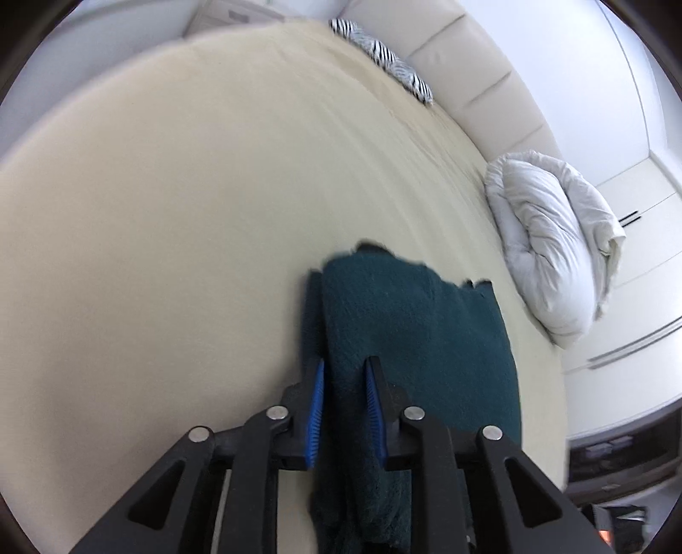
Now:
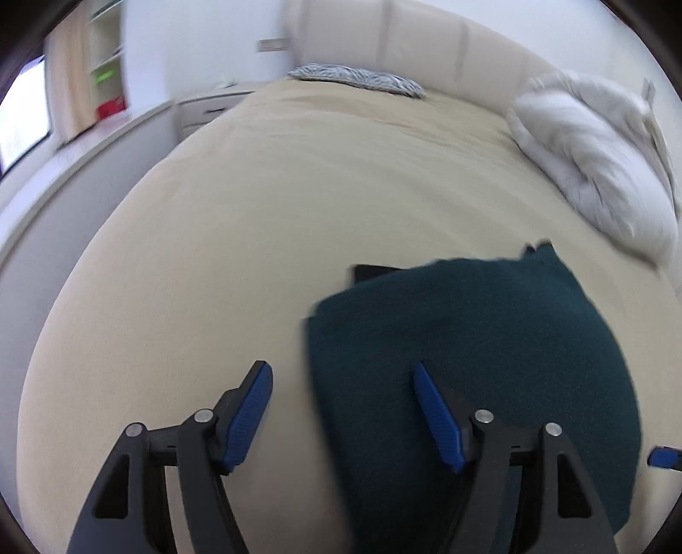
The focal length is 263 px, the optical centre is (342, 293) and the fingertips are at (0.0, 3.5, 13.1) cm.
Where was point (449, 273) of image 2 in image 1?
[425, 278]
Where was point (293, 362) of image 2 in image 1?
[289, 311]
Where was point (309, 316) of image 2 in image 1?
[312, 270]
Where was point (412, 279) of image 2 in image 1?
[400, 270]
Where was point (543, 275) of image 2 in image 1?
[480, 311]
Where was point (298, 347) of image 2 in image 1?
[296, 298]
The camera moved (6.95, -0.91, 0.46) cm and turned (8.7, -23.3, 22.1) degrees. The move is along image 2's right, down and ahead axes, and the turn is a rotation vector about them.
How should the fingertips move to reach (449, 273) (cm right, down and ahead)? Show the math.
In image 1: (425, 278)
Lens distortion: small
Without the rotation = (425, 278) rotated by (-8.7, 23.3, -22.1) degrees = (557, 257)
Parallax in x = 557 - 449 = 108 px
Pixels from centre = 557 - 342 = 215 px
Depth = (focal length · move right - pixels from centre · move ahead) / parallax = (263 · 6.95 - 215 · 0.46) / 108 = (1827.85 - 98.9) / 108 = 1728.95 / 108 = 16.0 cm
Right of the camera ≈ 7.0 cm
Down from the camera ≈ -1.3 cm
From the fingertips = (right, down, depth) - fingertips = (7.0, -1.3, 16.0) - (0.0, 3.5, 13.1) = (7.0, -4.8, 2.9) cm
Between the fingers? no
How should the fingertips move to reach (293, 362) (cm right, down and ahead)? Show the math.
In image 1: (289, 311)
Lens distortion: small
Without the rotation = (289, 311) rotated by (-8.7, 23.3, -22.1) degrees = (414, 350)
Parallax in x = 414 - 293 = 121 px
Pixels from centre = 414 - 342 = 72 px
Depth = (focal length · move right - pixels from centre · move ahead) / parallax = (263 · 6.95 - 72 · 0.46) / 121 = (1827.85 - 33.12) / 121 = 1794.73 / 121 = 14.8 cm
Right of the camera = (x - centre x) · depth / focal length = (293 - 342) · 14.8 / 263 = -2.8 cm
Down from the camera = (y - centre y) · depth / focal length = (362 - 293) · 14.8 / 263 = 3.9 cm
From the fingertips = (right, down, depth) - fingertips = (-2.8, 3.9, 14.8) - (0.0, 3.5, 13.1) = (-2.8, 0.4, 1.7) cm
Between the fingers? no
